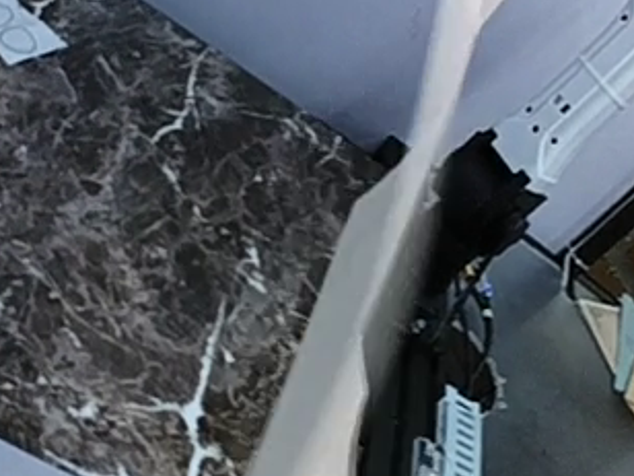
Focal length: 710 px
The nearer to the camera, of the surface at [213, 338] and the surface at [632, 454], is the surface at [213, 338].
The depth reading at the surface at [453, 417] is 560 millimetres.
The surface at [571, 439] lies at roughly 647 millimetres from the camera.
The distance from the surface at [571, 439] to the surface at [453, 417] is 171 millimetres.
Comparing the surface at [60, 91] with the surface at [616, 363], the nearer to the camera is the surface at [60, 91].
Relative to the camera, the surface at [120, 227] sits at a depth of 477 millimetres.
